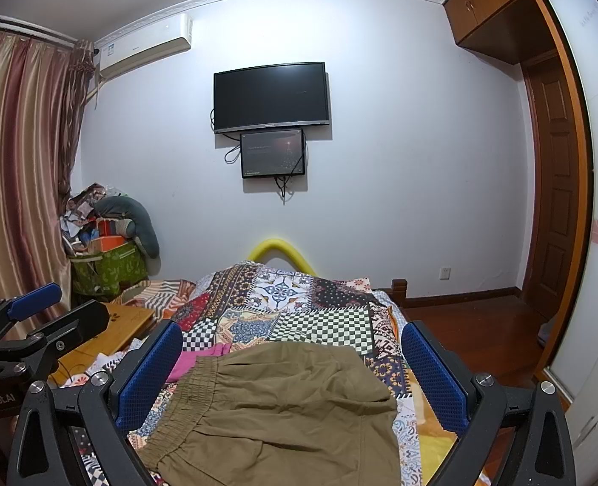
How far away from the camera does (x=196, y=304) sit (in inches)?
33.02

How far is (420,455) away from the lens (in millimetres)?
277

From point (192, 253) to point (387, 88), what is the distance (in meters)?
1.770

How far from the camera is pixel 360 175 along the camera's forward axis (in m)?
1.612

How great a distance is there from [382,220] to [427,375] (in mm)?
1681

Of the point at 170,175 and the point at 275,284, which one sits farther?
the point at 170,175

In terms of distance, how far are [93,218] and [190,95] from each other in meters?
1.135

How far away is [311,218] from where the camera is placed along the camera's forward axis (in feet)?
5.556

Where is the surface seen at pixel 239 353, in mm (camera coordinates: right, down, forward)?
(-132, 246, 540)

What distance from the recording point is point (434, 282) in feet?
5.837

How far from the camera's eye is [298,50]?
1.415 m

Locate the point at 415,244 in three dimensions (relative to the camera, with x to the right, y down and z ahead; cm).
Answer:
(81.4, 0.6, 170.9)

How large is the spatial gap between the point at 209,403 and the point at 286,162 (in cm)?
139.4

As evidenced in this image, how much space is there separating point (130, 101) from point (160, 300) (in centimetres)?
161.2

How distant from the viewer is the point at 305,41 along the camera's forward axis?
1.395 meters

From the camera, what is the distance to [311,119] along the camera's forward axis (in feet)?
4.840

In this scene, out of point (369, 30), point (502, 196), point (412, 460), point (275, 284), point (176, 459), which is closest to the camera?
point (176, 459)

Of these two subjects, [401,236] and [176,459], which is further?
[401,236]

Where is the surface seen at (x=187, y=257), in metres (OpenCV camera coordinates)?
(-0.808, 0.100, 1.787)

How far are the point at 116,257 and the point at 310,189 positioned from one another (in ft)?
4.450

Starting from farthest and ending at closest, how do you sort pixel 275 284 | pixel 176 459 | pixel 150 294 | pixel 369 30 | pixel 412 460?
pixel 369 30 > pixel 150 294 > pixel 275 284 > pixel 412 460 > pixel 176 459

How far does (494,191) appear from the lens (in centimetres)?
157.4

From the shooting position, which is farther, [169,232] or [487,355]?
[169,232]
